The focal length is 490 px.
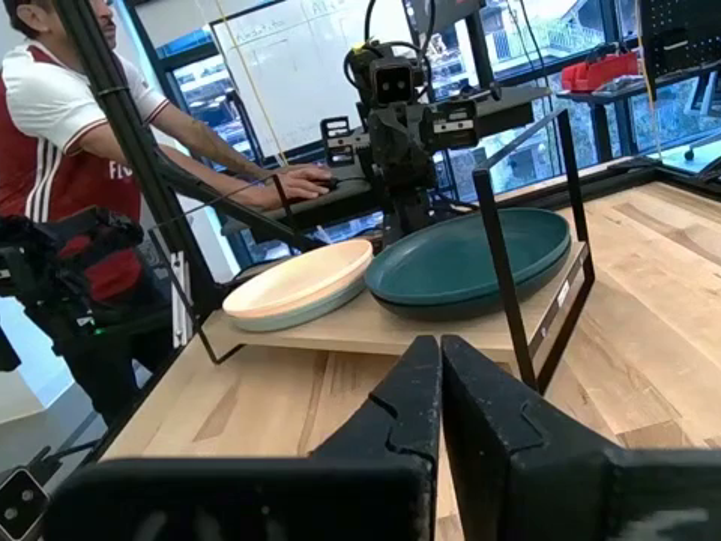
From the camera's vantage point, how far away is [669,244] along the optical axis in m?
0.511

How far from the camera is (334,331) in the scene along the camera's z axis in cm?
47.7

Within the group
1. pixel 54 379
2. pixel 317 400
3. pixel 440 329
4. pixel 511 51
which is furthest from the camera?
pixel 511 51

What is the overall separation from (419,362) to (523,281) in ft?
1.004

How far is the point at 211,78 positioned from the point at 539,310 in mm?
3505

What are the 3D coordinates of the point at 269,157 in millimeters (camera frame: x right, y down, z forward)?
(-624, -787, 3439)

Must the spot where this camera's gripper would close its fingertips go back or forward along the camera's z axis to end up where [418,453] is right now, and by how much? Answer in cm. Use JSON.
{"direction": "back", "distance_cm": 5.1}

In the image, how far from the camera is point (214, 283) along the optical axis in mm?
801

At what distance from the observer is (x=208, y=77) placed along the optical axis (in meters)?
3.410

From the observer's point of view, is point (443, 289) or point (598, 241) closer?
point (443, 289)

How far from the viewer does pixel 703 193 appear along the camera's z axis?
603mm

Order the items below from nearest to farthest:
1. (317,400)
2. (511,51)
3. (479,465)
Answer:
(479,465)
(317,400)
(511,51)

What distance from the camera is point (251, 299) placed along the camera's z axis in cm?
56.8

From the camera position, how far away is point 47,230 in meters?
0.798

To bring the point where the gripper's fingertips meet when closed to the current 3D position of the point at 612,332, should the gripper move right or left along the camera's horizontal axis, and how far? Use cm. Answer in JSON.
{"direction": "right", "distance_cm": 19.7}

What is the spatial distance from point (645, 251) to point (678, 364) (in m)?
0.212

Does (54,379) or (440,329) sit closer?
(440,329)

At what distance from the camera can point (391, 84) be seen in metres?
0.580

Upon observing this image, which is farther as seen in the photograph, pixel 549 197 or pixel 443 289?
pixel 549 197

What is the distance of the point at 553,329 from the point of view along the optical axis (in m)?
0.402

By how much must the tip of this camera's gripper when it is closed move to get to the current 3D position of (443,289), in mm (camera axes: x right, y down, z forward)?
(58, -2, 332)

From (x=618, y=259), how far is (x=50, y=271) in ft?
2.663

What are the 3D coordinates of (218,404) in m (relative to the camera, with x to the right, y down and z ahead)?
(-0.145, 0.138, 0.511)

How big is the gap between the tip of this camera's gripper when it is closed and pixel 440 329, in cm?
30.8

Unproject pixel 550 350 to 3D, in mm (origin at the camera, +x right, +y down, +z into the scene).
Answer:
(158, 67, 394)

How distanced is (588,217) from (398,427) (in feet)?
2.213

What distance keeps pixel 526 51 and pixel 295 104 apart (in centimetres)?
161.3
